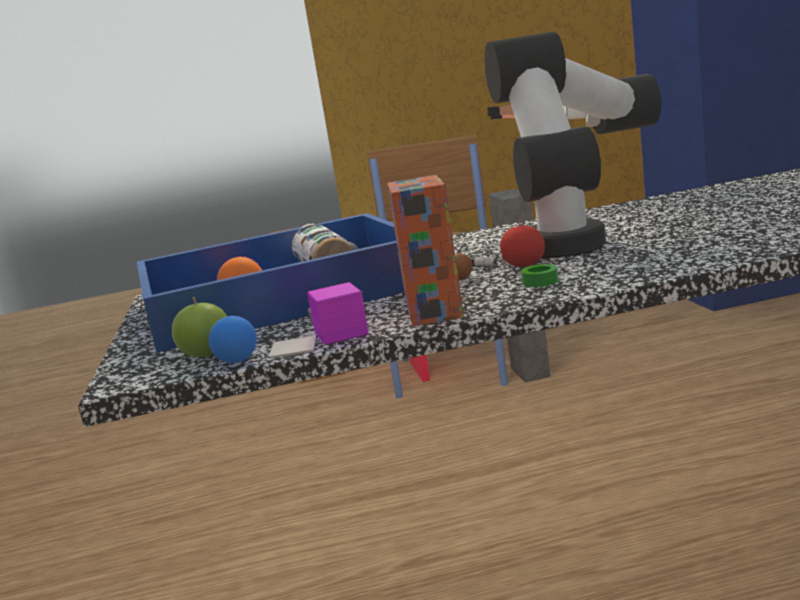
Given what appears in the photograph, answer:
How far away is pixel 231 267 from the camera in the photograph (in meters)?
1.222

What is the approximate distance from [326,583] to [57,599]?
2.269ft

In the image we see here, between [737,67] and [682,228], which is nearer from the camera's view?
[682,228]

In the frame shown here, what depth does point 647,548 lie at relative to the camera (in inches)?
72.89

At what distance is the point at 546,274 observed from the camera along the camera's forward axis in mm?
1092

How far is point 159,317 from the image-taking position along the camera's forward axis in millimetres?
1071

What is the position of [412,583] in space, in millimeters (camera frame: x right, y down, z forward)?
(29, 647, 1862)

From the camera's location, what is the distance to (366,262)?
1.148m

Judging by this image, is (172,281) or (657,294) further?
(172,281)

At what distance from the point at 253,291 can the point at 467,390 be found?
6.186ft

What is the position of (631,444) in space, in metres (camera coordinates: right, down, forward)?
(0.663, 0.414, 2.335)

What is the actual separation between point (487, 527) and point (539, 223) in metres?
1.031

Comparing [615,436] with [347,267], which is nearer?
[347,267]

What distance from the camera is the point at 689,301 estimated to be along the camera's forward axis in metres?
3.471

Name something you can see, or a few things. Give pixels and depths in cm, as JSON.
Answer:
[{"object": "ball", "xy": [232, 339], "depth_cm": 95.3}, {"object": "tile", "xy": [293, 347], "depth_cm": 99.8}]

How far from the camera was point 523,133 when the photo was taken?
1.266 metres

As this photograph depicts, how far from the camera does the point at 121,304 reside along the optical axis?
5.122 meters

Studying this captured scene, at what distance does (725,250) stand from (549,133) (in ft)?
1.008
